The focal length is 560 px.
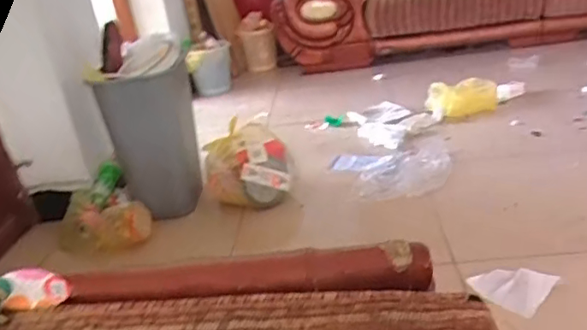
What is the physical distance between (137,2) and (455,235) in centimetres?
181.0

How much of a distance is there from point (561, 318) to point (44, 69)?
1485 mm

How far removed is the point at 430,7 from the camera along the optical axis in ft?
7.30

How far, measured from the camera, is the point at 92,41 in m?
1.58

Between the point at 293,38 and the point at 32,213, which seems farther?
the point at 293,38

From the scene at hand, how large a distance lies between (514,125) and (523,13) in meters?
0.72

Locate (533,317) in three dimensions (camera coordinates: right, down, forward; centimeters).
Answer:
(49.9, 31.8, 116.1)

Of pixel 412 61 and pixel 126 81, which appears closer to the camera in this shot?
pixel 126 81

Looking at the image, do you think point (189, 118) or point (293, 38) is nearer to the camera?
point (189, 118)

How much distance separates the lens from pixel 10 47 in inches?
62.64

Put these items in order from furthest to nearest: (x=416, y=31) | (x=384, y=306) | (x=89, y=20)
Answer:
(x=416, y=31) > (x=89, y=20) > (x=384, y=306)

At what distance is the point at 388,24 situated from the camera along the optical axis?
249.7cm

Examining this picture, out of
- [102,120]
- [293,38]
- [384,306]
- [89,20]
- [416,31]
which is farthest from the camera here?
[293,38]

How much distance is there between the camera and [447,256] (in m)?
1.58

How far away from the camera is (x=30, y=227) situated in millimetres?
1831

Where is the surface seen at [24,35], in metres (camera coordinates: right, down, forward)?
(-0.759, -0.366, 1.573)

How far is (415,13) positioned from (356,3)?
287 mm

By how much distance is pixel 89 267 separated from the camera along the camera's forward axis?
1.56m

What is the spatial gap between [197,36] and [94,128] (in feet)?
3.90

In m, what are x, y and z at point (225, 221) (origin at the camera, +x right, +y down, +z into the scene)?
(-0.201, 0.168, 1.644)

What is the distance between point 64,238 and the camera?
5.314 feet

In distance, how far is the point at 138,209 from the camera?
162.6cm

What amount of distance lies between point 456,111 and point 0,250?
173.0cm
